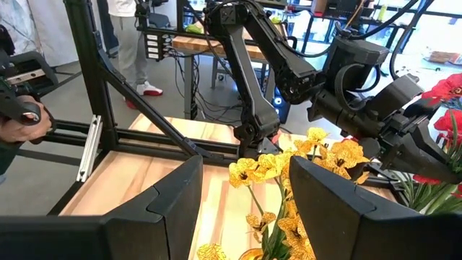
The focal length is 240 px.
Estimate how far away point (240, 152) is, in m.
0.584
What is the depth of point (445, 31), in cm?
381.4
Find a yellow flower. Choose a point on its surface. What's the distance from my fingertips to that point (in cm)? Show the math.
Where the fingertips would meet: at (252, 167), depth: about 10.9 cm
Yellow flower: at (258, 227), depth: about 21.4 cm
Ahead = object depth - fingertip depth = 21.4 - 10.9 = 10.5 cm
Right of the fingertips: about 1.6 cm
Down from the fingertips: about 7.2 cm
Straight-line distance = sqrt(ahead^2 + right^2 + down^2) = sqrt(10.5^2 + 1.6^2 + 7.2^2) = 12.8 cm
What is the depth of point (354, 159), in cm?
26.4
